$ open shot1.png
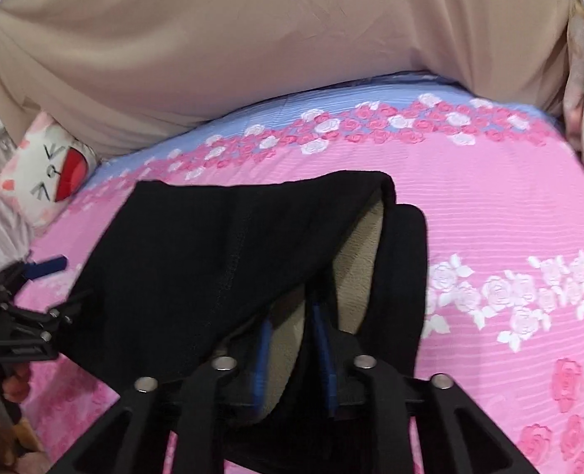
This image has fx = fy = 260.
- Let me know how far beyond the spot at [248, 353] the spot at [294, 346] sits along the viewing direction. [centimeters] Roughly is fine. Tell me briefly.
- Looks like 3 cm.
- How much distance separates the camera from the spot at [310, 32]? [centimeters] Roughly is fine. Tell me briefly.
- Maybe 29 cm.
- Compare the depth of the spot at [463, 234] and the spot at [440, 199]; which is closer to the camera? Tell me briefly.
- The spot at [463, 234], by the look of it.
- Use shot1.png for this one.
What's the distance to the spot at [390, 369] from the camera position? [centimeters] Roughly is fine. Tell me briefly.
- Somewhere near 7 cm.
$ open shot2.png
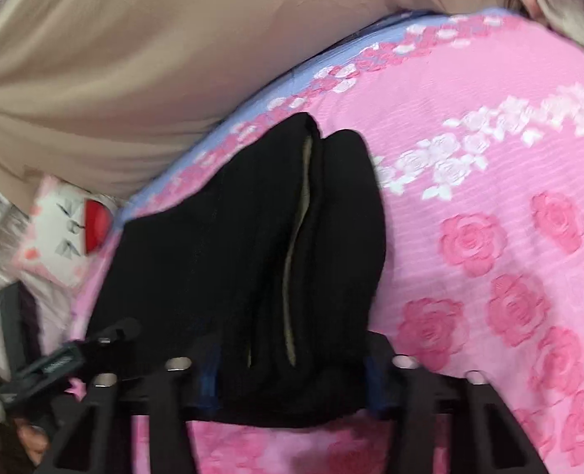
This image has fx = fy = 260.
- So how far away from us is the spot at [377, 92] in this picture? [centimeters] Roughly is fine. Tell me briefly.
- 25 cm or so.
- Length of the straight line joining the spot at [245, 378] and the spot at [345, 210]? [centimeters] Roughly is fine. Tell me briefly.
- Close to 10 cm.
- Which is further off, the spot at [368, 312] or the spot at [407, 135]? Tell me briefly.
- The spot at [407, 135].
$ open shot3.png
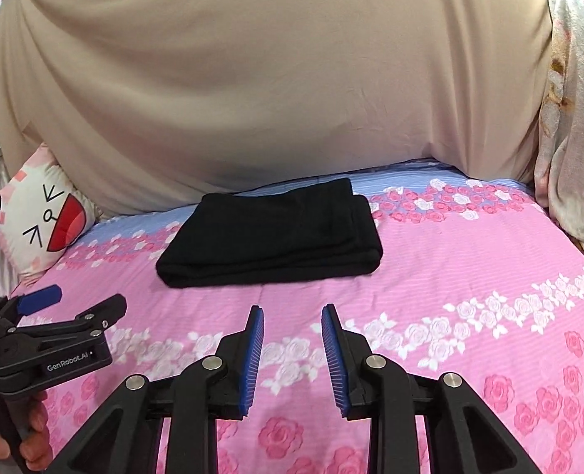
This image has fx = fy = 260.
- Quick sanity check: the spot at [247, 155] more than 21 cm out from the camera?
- yes
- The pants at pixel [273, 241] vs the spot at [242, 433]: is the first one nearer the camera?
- no
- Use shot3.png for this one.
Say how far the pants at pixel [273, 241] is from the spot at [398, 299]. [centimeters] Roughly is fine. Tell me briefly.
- 17 cm or so.
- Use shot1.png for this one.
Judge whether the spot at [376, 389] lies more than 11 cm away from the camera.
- no
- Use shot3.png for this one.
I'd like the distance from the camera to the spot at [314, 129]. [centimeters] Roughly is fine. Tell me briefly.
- Roughly 43 cm.
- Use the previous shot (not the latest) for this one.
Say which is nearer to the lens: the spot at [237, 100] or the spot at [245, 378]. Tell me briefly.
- The spot at [245, 378] is in front.
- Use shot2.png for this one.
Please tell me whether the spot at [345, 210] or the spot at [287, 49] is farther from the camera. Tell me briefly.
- Looks like the spot at [287, 49].
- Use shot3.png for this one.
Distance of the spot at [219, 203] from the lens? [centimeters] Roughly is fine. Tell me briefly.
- Depth: 46 cm.
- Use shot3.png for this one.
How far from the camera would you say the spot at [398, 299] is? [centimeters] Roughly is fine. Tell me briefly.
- It's 26 cm away.
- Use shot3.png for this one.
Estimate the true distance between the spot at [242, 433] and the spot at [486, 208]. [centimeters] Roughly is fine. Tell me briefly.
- Looks like 50 cm.
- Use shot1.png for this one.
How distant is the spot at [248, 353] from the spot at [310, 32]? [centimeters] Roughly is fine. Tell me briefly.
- The distance is about 40 cm.
